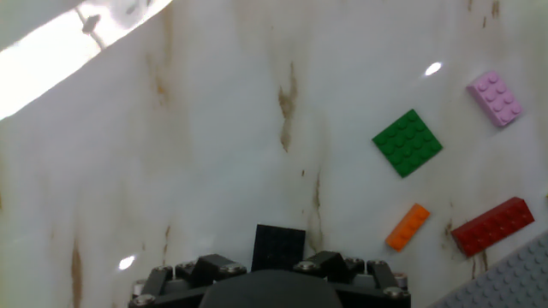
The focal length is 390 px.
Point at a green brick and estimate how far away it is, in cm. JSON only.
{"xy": [408, 143], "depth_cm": 24.6}
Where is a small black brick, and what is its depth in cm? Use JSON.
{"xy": [278, 246], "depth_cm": 24.6}
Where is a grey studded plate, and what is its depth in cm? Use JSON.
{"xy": [514, 278], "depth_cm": 25.3}
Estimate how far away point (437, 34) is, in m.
0.246
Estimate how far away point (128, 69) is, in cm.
24.8
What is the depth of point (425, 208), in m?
0.251
